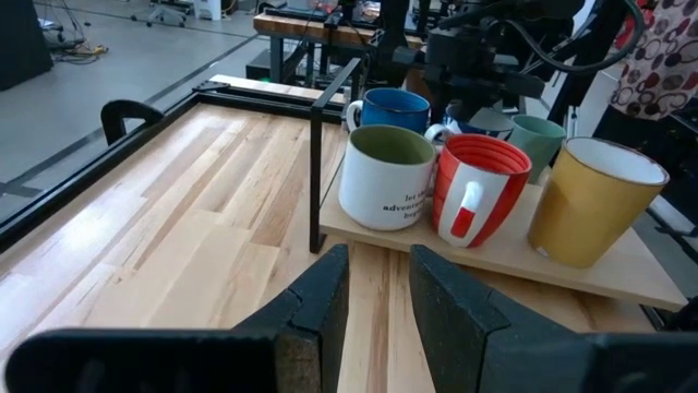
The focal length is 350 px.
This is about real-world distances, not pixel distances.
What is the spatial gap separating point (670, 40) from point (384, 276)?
2.942m

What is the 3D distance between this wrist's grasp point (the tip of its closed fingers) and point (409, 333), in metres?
0.270

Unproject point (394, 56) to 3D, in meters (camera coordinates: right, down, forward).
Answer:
(0.055, -0.184, 0.453)

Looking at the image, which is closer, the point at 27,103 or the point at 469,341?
the point at 469,341

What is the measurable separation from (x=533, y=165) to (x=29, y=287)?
68.7 cm

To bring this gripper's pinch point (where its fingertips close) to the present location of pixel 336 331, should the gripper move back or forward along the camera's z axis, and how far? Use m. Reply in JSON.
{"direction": "back", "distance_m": 0.035}

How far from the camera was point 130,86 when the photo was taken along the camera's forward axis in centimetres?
291.6

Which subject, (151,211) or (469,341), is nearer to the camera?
(469,341)

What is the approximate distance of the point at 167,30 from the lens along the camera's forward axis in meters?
4.422

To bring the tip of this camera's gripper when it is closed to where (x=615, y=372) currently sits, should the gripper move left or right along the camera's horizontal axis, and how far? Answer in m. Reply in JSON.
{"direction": "right", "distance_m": 0.018}

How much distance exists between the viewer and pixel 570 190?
0.348 metres

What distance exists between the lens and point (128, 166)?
519 millimetres

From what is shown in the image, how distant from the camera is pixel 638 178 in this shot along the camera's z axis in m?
0.334

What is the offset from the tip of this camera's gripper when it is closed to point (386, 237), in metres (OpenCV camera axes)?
(0.029, 0.023, 0.283)

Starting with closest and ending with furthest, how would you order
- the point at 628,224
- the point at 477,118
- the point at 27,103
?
the point at 628,224 → the point at 477,118 → the point at 27,103

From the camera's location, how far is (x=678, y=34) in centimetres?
219.4

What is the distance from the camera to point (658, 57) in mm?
2318

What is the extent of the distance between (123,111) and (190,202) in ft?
0.837

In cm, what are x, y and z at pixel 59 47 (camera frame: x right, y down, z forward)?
(-273.8, -142.6, 328.0)

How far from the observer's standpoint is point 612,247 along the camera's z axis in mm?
427

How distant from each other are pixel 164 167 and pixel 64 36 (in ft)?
13.794

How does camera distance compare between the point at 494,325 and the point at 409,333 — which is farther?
the point at 409,333

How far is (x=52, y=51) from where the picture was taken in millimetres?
3264

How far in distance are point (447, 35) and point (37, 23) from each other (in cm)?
381.2

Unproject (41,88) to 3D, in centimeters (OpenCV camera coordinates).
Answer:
(-237.5, -84.8, 268.4)

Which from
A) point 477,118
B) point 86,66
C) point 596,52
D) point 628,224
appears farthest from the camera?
point 86,66

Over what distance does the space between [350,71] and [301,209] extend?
19.1 centimetres
